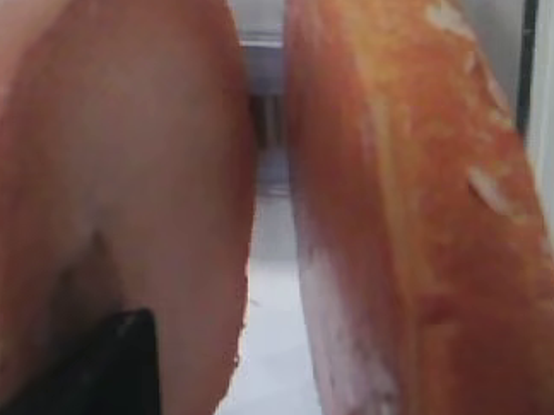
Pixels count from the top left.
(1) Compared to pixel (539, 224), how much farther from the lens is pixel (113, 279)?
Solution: 2.7 cm
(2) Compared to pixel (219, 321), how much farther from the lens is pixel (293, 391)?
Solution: 6.7 cm
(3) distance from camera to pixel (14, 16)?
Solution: 10.3 cm
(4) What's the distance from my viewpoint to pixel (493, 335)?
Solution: 8.8 cm
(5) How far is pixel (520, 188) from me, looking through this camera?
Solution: 9.0 cm
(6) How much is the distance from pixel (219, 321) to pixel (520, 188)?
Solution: 8.3 cm
